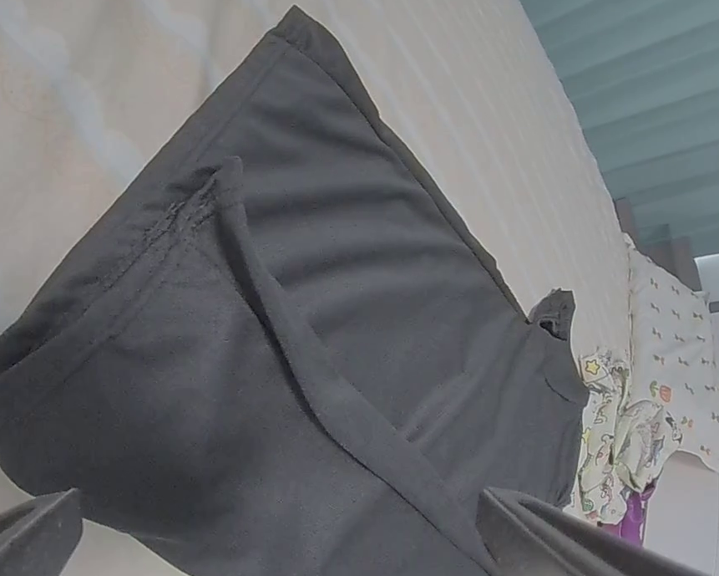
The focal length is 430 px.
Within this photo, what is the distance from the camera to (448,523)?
28.4cm

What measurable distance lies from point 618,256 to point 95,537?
4.731ft

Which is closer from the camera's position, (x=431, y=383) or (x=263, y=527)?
(x=263, y=527)

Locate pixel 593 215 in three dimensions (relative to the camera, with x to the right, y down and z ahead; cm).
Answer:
(57.6, -17.4, 101.8)

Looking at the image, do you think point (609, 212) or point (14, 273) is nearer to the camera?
point (14, 273)

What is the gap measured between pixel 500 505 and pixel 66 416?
12.7 cm

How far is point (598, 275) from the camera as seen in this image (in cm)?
90.9

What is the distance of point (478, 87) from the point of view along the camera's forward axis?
1.708 feet

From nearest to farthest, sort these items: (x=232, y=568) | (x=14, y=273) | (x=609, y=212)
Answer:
(x=14, y=273) < (x=232, y=568) < (x=609, y=212)

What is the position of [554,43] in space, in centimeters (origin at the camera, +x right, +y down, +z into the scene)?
(69.9, -83.0, 135.4)

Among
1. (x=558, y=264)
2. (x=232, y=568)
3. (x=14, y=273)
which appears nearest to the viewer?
(x=14, y=273)

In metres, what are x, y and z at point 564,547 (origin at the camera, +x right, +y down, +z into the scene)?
(0.039, 0.047, 0.071)

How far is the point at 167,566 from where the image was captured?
0.14 metres

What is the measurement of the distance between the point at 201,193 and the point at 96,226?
0.159 ft

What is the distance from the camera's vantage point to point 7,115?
4.65 inches

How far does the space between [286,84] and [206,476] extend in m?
0.20

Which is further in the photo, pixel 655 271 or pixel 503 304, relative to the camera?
pixel 655 271

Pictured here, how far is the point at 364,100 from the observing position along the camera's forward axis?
0.28 meters

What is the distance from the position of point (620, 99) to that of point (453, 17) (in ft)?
4.12

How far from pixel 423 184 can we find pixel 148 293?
235mm

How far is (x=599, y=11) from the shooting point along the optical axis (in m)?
1.23

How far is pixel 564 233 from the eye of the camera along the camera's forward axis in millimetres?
714

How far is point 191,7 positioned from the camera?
192 mm
